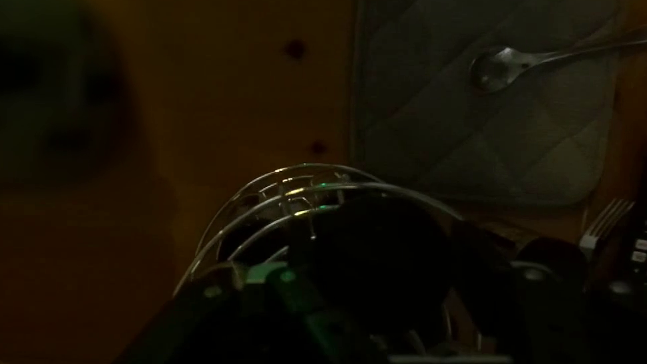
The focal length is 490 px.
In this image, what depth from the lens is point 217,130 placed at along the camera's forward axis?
373mm

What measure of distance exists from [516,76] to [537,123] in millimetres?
41

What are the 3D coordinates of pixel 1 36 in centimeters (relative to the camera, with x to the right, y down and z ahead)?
(-14.4, -6.5, 21.2)

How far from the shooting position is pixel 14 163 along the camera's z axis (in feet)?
0.788

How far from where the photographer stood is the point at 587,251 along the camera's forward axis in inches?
16.57

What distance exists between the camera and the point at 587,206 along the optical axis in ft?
1.370

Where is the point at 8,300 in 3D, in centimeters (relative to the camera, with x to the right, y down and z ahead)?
(-24.7, 9.3, 36.8)

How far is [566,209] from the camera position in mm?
416

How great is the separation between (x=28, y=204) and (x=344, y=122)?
0.251 metres

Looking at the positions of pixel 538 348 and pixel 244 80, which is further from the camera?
pixel 244 80

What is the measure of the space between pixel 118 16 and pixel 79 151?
0.116 meters

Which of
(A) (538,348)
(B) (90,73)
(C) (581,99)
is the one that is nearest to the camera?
(A) (538,348)

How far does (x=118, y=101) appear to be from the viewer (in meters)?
0.362

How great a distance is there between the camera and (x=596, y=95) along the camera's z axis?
401 mm

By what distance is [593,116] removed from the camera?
0.403 m

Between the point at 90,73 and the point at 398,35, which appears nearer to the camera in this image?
the point at 90,73

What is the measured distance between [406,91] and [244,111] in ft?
0.410

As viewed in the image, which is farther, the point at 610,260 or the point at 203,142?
the point at 610,260

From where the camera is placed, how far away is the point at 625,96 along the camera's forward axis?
1.346ft

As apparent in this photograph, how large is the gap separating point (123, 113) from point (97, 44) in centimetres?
6.8

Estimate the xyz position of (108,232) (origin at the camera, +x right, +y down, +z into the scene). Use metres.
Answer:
(-0.168, 0.040, 0.372)

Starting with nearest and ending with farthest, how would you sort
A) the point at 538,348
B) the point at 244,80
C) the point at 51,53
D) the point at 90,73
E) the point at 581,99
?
the point at 538,348 → the point at 51,53 → the point at 90,73 → the point at 244,80 → the point at 581,99

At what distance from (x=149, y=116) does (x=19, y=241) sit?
0.461 ft
